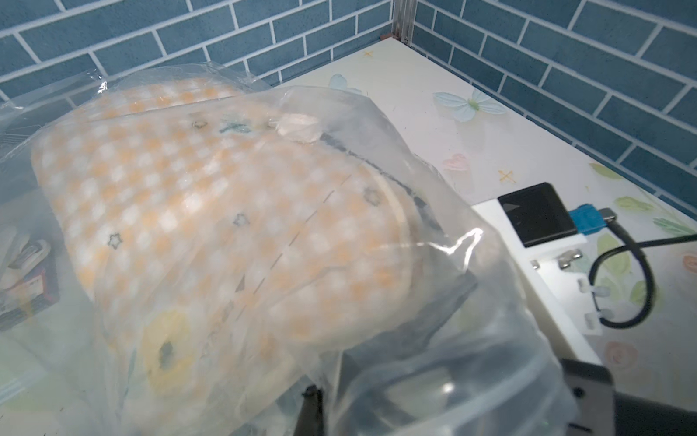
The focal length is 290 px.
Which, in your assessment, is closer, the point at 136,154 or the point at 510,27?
the point at 136,154

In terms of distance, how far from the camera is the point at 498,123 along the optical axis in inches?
18.80

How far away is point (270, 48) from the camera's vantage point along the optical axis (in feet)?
1.733

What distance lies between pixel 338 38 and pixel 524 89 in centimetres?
35.1

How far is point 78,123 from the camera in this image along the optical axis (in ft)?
0.828

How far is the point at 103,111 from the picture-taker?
0.861 ft

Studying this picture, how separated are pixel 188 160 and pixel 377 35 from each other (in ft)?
1.824

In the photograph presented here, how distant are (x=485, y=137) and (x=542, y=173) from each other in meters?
0.090

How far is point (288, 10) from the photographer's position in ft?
1.669

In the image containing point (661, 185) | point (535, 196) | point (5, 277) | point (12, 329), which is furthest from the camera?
point (661, 185)

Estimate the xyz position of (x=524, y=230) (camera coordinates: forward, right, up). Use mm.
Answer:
(145, 81, -6)

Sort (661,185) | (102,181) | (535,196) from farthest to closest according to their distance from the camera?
(661,185), (102,181), (535,196)

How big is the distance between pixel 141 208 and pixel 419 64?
534mm

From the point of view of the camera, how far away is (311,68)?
603mm

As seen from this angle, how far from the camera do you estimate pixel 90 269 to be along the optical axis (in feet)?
0.685

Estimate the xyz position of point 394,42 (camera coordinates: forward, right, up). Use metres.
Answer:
(0.622, 0.089, 0.333)

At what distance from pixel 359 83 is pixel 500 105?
0.235m

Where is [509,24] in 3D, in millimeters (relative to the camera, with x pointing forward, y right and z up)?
(505, 253, 288)

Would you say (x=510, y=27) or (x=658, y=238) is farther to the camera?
(x=510, y=27)

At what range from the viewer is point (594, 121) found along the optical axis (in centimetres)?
47.5

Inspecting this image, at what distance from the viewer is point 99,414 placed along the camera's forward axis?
0.253 meters

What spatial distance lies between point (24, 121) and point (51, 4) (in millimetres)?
151
